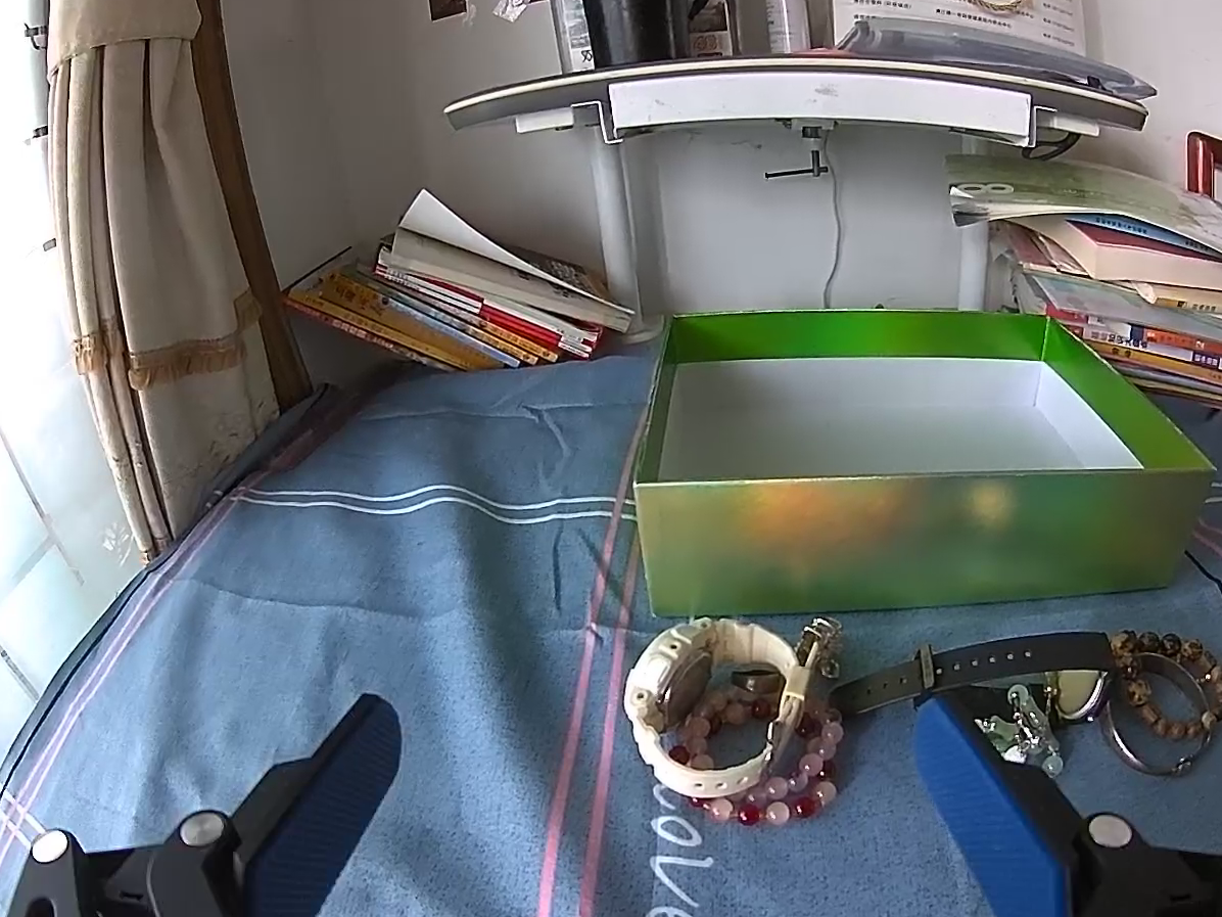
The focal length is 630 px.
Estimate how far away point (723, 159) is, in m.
0.551
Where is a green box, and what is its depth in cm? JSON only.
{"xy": [962, 500], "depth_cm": 22.9}
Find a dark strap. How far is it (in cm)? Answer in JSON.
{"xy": [1060, 652], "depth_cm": 19.3}
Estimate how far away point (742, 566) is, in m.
0.261
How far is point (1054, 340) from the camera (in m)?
0.360
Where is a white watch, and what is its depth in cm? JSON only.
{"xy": [667, 680], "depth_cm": 21.2}
